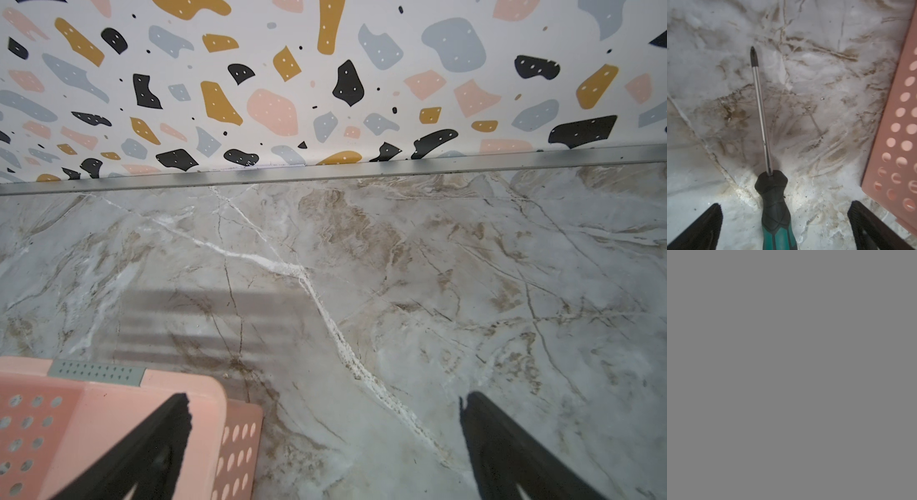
would 4 centimeters of forward travel leave the gripper short of the slim screwdriver seen at x=775, y=201
a: Yes
b: No
Answer: b
aligned with the slim screwdriver seen at x=775, y=201 within 3.1 centimeters?
a: No
b: Yes
Answer: b
